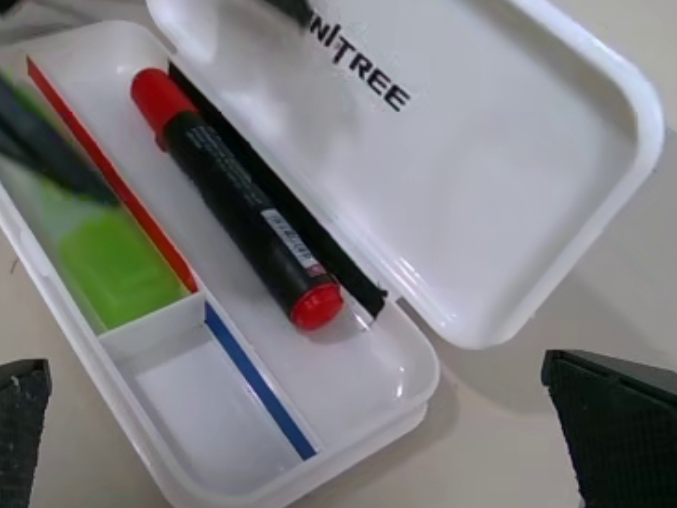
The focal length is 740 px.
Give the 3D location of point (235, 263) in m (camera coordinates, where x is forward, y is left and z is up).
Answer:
(0.235, 0.033, -0.003)

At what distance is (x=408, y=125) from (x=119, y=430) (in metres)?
0.119

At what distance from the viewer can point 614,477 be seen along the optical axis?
0.089 metres

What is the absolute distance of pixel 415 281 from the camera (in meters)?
0.225

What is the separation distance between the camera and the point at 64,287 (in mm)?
205

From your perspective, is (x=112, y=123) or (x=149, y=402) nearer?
(x=149, y=402)

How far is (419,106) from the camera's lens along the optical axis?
0.216 meters

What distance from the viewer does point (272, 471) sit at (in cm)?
19.2

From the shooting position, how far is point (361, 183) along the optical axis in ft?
0.771

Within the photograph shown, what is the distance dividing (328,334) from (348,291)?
15 mm

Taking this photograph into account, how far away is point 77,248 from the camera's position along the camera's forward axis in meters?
0.214

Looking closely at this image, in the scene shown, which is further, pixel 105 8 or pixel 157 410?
pixel 105 8

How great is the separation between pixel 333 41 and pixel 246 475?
133 mm

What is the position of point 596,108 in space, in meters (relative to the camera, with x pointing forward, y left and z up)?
(0.180, -0.058, 0.033)

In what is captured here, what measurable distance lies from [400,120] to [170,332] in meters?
0.091

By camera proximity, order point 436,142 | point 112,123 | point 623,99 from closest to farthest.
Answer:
point 623,99 < point 436,142 < point 112,123

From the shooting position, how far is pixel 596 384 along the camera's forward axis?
94mm

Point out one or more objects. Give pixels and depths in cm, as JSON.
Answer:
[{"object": "red marker", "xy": [235, 201], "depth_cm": 23.5}]
